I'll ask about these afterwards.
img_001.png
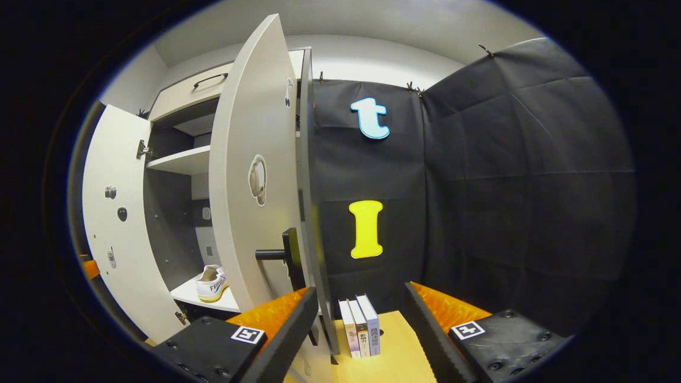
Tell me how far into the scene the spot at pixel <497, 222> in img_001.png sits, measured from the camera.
The estimated depth of the spot at pixel <497, 222> in img_001.png from the camera is 59.9 cm.
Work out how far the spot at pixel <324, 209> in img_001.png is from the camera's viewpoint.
From where the picture was taken, the spot at pixel <324, 209> in img_001.png is about 93.8 cm away.
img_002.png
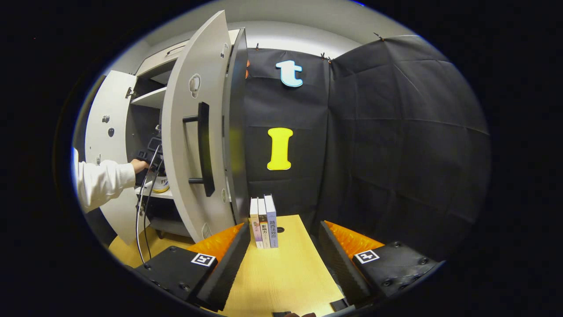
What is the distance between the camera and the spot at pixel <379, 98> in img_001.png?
Looking through the camera, the spot at pixel <379, 98> in img_001.png is about 105.6 cm away.
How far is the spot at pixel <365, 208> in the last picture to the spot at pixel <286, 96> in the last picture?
Going straight from the spot at pixel <365, 208> in the last picture to the spot at pixel <286, 96> in the last picture covers 102.6 cm.
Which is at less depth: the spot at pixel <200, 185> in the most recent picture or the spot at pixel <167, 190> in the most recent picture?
Checking the spot at pixel <200, 185> in the most recent picture against the spot at pixel <167, 190> in the most recent picture, the one with less depth is the spot at pixel <200, 185> in the most recent picture.
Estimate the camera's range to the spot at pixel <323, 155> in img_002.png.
The distance between the lens and the spot at pixel <323, 155> in img_002.png is 113.4 cm.
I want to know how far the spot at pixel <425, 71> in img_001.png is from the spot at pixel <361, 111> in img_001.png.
The 3D distance between the spot at pixel <425, 71> in img_001.png and the spot at pixel <361, 111> in img_001.png comes to 82.2 cm.
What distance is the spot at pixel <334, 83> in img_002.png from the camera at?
The distance from the camera to the spot at pixel <334, 83> in img_002.png is 96.4 cm.
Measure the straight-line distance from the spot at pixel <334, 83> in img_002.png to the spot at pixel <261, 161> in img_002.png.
In the real scene, the spot at pixel <334, 83> in img_002.png and the spot at pixel <261, 161> in img_002.png are separated by 95.1 cm, point to point.
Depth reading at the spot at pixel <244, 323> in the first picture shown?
The picture puts the spot at pixel <244, 323> in the first picture shown at a depth of 7.4 cm.
